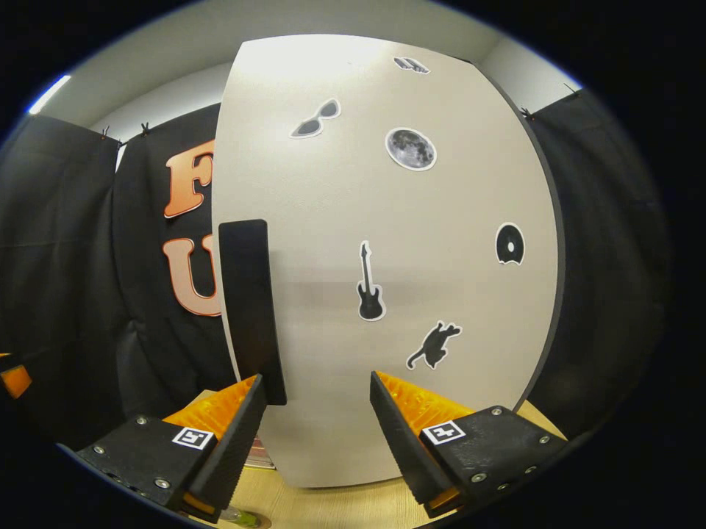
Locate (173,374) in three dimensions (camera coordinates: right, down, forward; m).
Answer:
(-0.651, 0.477, 0.603)

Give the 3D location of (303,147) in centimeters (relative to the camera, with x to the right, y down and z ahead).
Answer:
(-4.2, -12.7, 19.5)

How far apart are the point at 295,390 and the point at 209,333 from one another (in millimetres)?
798

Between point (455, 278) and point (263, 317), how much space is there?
17.1cm

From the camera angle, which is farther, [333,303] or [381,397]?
[333,303]

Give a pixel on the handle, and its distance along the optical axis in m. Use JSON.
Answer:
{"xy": [248, 309], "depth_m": 0.144}

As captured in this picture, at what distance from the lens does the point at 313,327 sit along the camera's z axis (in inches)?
8.11

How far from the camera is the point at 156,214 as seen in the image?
0.700 meters

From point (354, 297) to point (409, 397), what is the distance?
0.113 meters

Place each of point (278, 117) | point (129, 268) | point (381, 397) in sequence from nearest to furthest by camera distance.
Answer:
point (381, 397) → point (278, 117) → point (129, 268)

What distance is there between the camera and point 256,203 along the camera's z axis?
0.196 meters

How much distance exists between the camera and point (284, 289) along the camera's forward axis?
20.2 centimetres

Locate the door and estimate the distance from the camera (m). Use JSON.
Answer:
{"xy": [385, 279], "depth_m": 0.206}

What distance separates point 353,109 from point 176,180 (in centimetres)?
88.2

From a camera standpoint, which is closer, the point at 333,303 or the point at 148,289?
the point at 333,303

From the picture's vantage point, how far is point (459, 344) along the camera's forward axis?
21.5 cm

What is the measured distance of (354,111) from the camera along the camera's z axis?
196mm

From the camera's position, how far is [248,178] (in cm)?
19.4

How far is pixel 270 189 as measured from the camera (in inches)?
7.72
